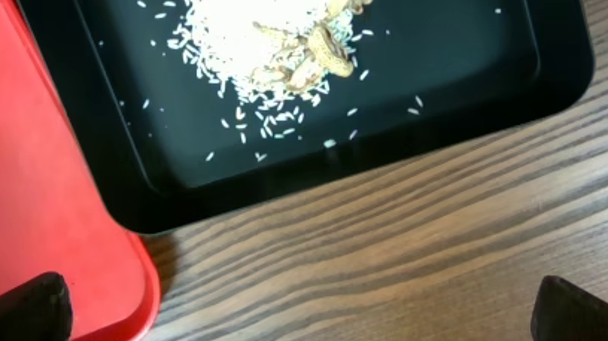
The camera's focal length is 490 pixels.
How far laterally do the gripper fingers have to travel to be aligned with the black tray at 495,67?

Approximately 0.111 m to the right.

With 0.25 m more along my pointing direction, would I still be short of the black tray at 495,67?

no

